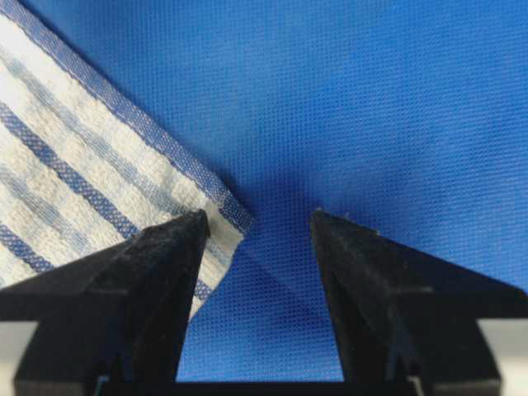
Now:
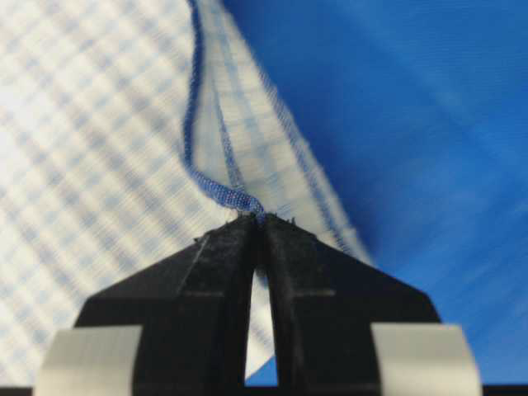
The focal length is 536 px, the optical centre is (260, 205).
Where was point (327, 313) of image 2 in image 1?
on the gripper
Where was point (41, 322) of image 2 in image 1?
out of view
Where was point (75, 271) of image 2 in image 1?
out of view
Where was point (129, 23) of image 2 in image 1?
out of view
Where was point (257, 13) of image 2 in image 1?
out of view
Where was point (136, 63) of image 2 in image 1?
out of view
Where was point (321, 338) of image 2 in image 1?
on the gripper
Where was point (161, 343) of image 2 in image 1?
on the gripper
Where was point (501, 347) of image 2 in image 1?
out of view
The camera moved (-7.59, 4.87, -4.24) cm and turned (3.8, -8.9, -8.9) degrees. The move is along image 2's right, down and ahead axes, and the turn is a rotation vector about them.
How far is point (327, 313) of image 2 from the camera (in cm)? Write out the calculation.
Match in image 1: it moves with the camera, so can't triangulate
Depth ≈ 8.0 cm
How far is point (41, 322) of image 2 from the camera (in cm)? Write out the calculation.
Match in image 1: out of view, so can't triangulate
Depth ≈ 24.1 cm
